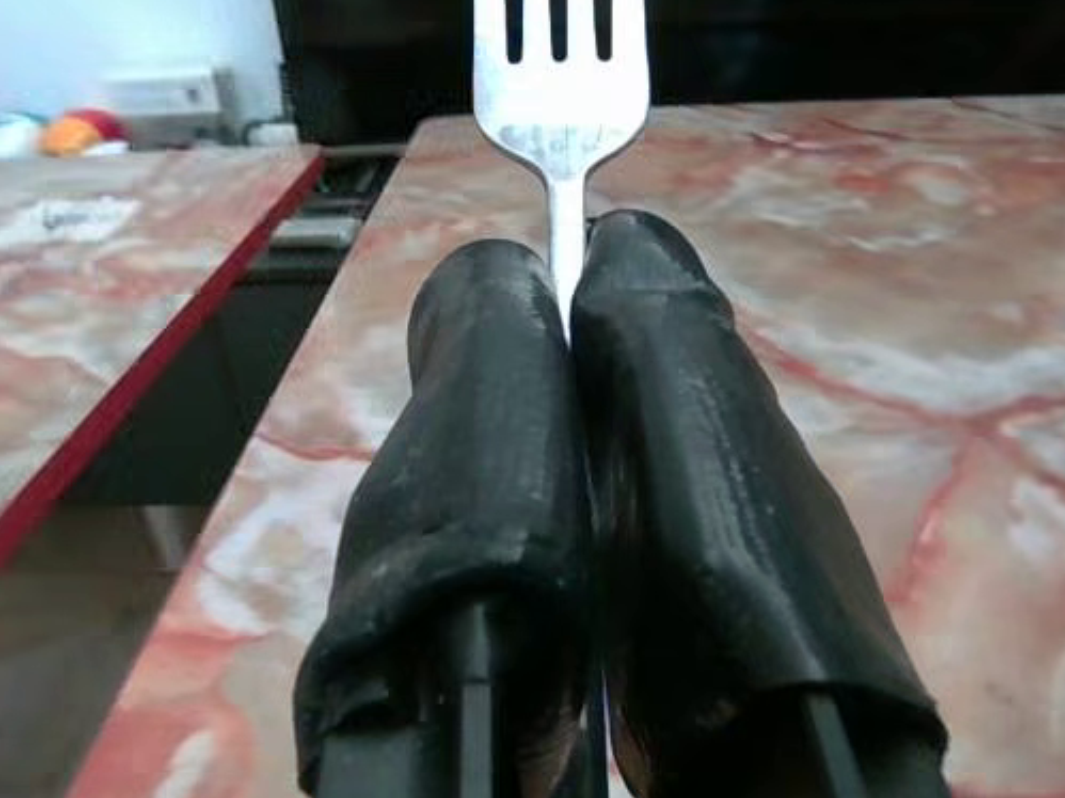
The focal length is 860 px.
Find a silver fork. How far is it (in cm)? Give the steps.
Position in the image: (558, 114)
Edges: (474, 110), (645, 110)
Size in pixels = 645 - 474 = 171 px
Actual size ~ 2.3 cm
Depth = focal length * actual size / size in pixels = 860 * 2.3 / 171 = 11.6 cm
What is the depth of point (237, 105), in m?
1.328
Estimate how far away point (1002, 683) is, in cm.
24.8
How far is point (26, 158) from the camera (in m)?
0.860
